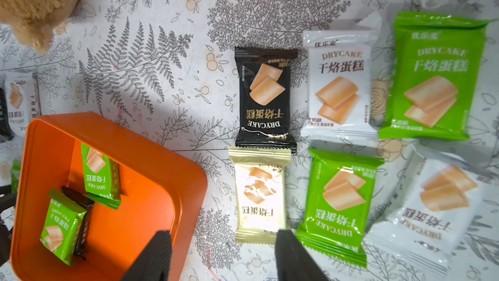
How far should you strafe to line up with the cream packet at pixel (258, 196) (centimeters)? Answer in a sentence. Seen from the wrist camera, the cream packet at pixel (258, 196) is offset from the fingertips by 3.0 centimeters to the right.
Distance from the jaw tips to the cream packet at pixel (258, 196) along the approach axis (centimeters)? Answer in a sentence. The approach depth from the fingertips to the cream packet at pixel (258, 196) is about 8.0 centimeters.
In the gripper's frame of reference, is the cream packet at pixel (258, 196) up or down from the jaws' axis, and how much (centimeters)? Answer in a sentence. The TCP, moving up or down in the tool frame to center on the cream packet at pixel (258, 196), needs to go 5.5 centimeters down.
